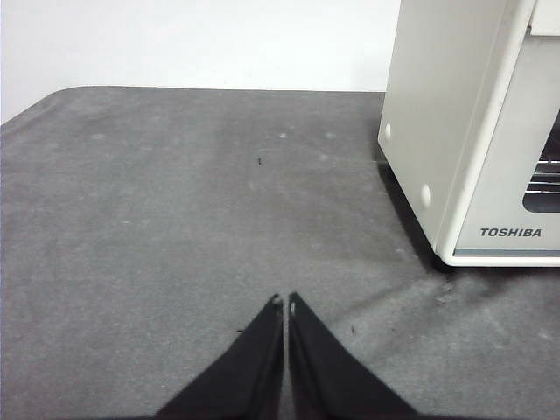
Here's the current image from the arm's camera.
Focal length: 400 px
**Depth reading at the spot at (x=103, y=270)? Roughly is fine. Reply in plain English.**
The spot at (x=103, y=270) appears at a camera distance of 29cm.

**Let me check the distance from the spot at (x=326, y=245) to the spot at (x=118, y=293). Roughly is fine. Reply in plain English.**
In the real scene, the spot at (x=326, y=245) and the spot at (x=118, y=293) are separated by 16cm, point to point.

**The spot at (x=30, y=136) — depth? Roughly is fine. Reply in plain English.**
The spot at (x=30, y=136) appears at a camera distance of 49cm.

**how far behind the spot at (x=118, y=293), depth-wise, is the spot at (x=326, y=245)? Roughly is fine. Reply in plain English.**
The camera's distance to the spot at (x=326, y=245) is greater than its distance to the spot at (x=118, y=293) by 5cm.

